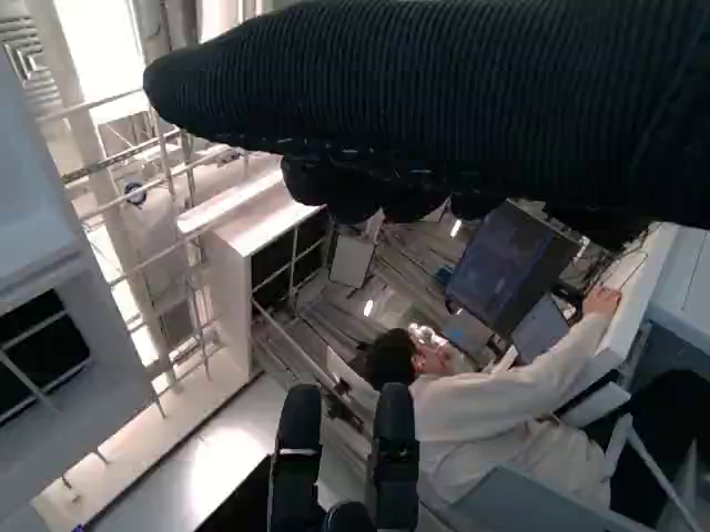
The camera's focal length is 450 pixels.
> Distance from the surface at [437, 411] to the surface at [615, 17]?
1081 millimeters
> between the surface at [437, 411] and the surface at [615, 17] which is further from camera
the surface at [437, 411]
